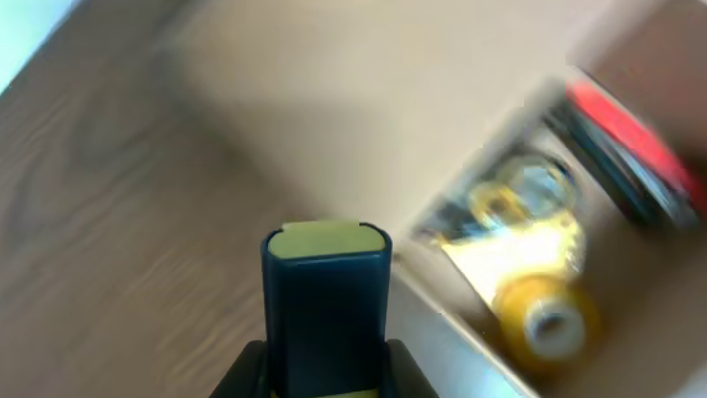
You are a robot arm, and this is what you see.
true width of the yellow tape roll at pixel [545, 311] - 0.06 meters.
